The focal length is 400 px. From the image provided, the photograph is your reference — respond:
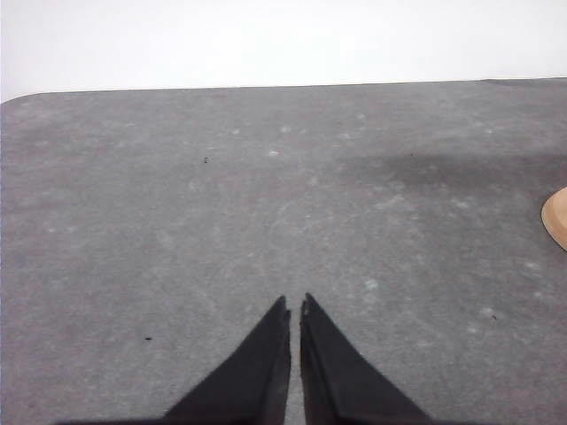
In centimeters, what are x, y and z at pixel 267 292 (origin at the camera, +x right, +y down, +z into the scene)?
(-1.9, 5.7, 28.3)

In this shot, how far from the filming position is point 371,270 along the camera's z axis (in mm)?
302

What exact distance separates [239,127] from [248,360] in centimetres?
48.4

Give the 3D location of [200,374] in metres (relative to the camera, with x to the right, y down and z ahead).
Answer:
(-0.053, 0.093, 0.230)

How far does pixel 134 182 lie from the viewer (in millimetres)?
418

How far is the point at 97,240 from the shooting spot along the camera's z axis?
0.34 metres

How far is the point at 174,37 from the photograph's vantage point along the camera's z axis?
0.64 m

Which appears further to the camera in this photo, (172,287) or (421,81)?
(421,81)

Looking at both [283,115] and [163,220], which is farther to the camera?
[283,115]

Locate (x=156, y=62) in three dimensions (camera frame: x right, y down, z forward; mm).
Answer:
(-226, -244, 660)

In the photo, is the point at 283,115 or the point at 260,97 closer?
the point at 283,115

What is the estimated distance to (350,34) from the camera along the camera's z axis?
2.160ft

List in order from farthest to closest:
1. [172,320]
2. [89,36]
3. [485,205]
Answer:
[89,36] → [485,205] → [172,320]

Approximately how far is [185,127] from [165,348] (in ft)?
1.19

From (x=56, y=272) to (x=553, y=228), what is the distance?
397mm

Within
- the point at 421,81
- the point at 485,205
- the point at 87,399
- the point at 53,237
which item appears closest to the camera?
the point at 87,399

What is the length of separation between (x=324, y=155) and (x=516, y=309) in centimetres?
26.4

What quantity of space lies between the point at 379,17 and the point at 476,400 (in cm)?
59.9

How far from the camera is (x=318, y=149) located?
48.4 cm

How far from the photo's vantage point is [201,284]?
291mm

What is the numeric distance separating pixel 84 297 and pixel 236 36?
50.2 cm

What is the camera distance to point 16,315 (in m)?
0.27

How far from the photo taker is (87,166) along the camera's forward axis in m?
0.45
